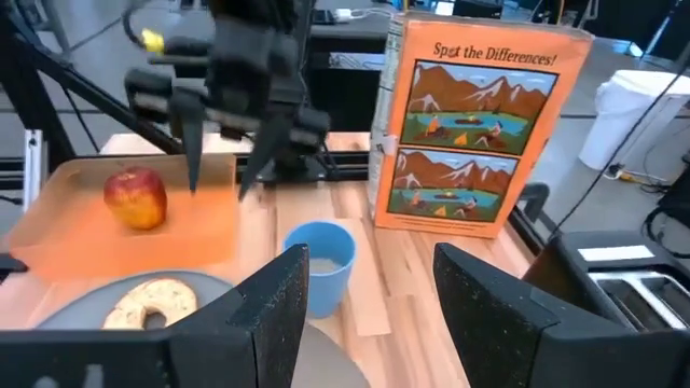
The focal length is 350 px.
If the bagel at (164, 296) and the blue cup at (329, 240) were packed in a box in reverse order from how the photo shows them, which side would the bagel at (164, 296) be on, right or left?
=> right
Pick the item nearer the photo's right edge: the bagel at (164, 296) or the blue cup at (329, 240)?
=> the blue cup
